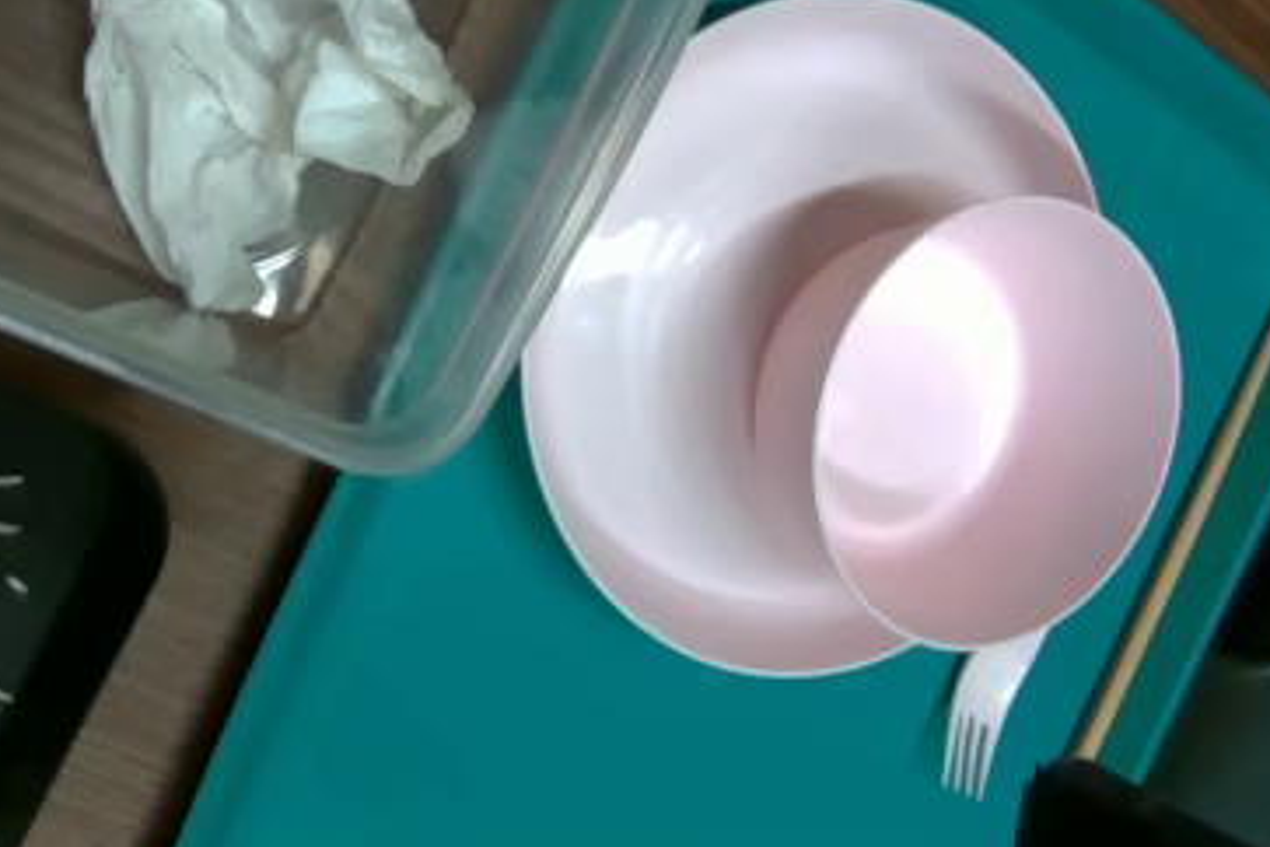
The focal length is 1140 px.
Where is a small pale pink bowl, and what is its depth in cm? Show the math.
Pixel: (970, 390)
Endpoints: (770, 491), (1177, 366)
Size in the image = sqrt((1177 - 770)**2 + (491 - 366)**2) = 426 px
Real size ~ 11.7 cm
Depth = focal length * real size / size in the image = 1140 * 11.7 / 426 = 31.3 cm
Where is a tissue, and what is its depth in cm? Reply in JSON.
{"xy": [271, 68], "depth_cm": 25.8}
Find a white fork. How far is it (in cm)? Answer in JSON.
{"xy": [970, 747], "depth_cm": 36.6}
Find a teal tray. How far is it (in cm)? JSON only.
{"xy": [533, 827], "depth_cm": 32.8}
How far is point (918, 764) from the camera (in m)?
0.369
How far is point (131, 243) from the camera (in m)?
0.268
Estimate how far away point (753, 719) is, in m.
0.346
